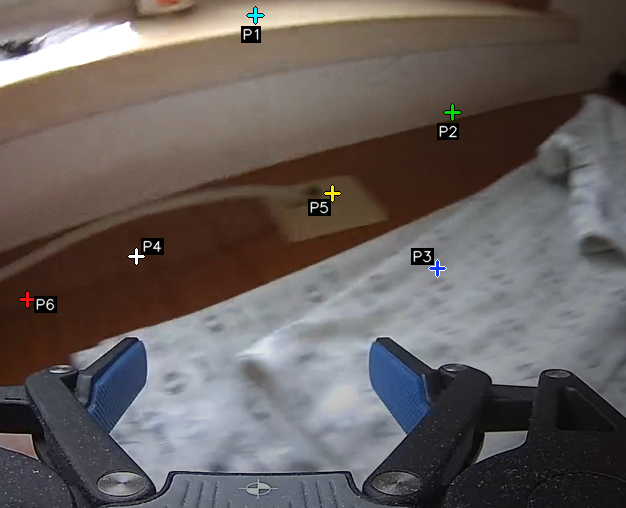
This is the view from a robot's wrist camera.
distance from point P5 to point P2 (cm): 18.7
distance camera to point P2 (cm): 42.2
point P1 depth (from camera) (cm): 25.9
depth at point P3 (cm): 24.7
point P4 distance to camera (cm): 25.6
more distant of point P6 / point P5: point P5
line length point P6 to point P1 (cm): 21.4
